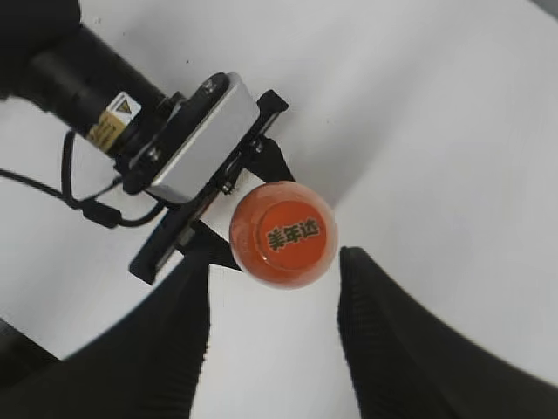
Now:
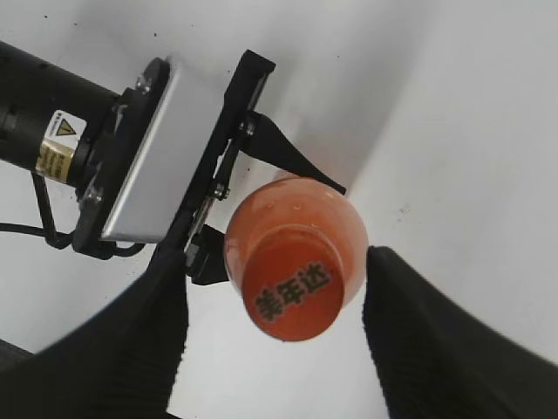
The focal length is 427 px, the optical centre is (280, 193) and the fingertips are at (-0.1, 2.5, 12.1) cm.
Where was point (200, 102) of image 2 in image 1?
[243, 108]
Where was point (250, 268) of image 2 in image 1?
[267, 214]
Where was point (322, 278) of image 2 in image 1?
[314, 229]
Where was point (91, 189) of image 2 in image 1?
[150, 149]
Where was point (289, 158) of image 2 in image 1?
[284, 176]
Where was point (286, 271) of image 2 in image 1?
[292, 220]
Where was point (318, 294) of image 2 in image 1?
[309, 239]
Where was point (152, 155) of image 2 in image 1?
[203, 136]
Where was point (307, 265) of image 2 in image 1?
[306, 219]
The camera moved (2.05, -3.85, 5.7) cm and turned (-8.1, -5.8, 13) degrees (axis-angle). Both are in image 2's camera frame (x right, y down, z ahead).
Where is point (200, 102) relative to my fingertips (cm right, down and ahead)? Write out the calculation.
Match in image 1: (243, 108)
Lens distortion: small
Corrected for the turn = (243, 108) rotated by (8.1, 5.8, -13) degrees = (260, 50)
Disparity in x = 260 - 200 = 60 px
Pixels from centre = 260 - 280 = -20 px
Depth = (focal length * move right - pixels from centre * move ahead) / disparity = (427 * 2.05 - (-20) * 5.7) / 60 = (875.35 - (-114)) / 60 = 989.35 / 60 = 16.5 cm
Right of the camera = (x - centre x) * depth / focal length = (200 - 280) * 16.5 / 427 = -3.1 cm
Down from the camera = (y - centre y) * depth / focal length = (102 - 193) * 16.5 / 427 = -3.5 cm
Offset = (right, down, depth) - fingertips = (-3.1, -3.5, 16.5) - (-0.1, 2.5, 12.1) = (-3.0, -6.0, 4.4) cm
Is that point where the fingertips would close? no
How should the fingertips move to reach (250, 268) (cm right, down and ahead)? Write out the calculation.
Match in image 1: (267, 214)
Lens distortion: small
Corrected for the turn = (267, 214) rotated by (8.1, 5.8, -13) degrees = (308, 151)
Disparity in y = 151 - 268 = -117 px
Pixels from centre = 151 - 193 = -42 px
Depth = (focal length * move down - pixels from centre * move ahead) / disparity = (427 * (-3.85) - (-42) * 5.7) / (-117) = (-1643.95 - (-239.4)) / (-117) = -1404.55 / (-117) = 12.0 cm
Right of the camera = (x - centre x) * depth / focal length = (250 - 280) * 12.0 / 427 = -0.8 cm
Down from the camera = (y - centre y) * depth / focal length = (268 - 193) * 12.0 / 427 = 2.1 cm
Offset = (right, down, depth) - fingertips = (-0.8, 2.1, 12.0) - (-0.1, 2.5, 12.1) = (-0.7, -0.4, -0.1) cm
Is that point where the fingertips would close? yes
